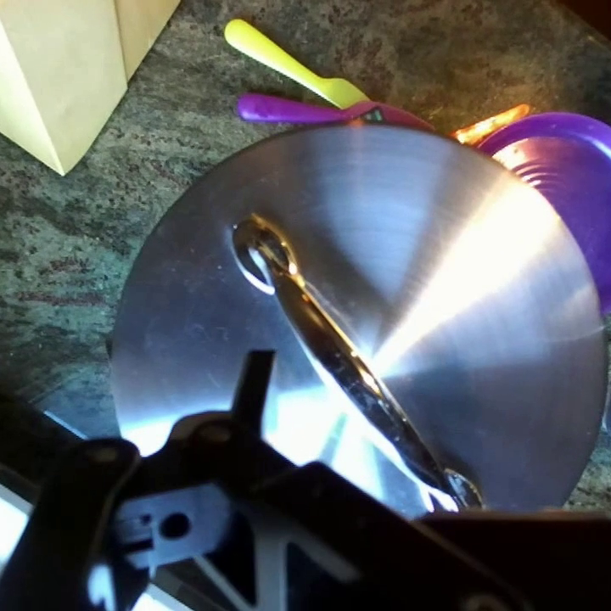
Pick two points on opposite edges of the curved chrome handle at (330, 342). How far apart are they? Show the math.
Physical size ≈ 12.2 cm
Edges: (239, 222), (445, 493)
Size in the image = √((445 − 239)² + (493 − 222)²) = 340 px
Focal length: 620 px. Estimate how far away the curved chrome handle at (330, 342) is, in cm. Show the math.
Depth = focal length × physical size / size in the image = 620 × 12.2 / 340 = 22.2 cm
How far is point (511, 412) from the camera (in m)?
0.228
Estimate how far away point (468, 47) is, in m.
0.543
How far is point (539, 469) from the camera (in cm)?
23.0
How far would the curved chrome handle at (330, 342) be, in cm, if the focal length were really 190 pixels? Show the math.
Depth = focal length × physical size / size in the image = 190 × 12.2 / 340 = 6.8 cm
